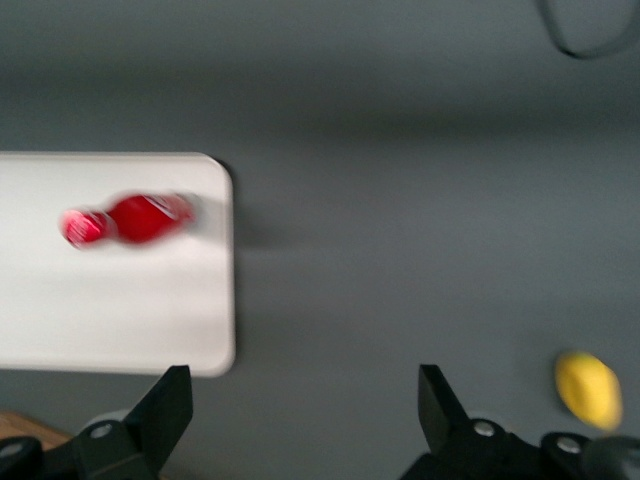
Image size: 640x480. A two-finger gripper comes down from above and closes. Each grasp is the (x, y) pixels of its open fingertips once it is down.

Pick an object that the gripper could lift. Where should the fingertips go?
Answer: [[86, 194], [130, 248]]

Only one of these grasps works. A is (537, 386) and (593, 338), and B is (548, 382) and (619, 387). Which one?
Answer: B

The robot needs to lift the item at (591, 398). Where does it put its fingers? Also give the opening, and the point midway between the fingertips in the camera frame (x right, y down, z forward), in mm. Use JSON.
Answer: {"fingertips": [[552, 386], [615, 387]], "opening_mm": 75, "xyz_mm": [309, 174, 454]}

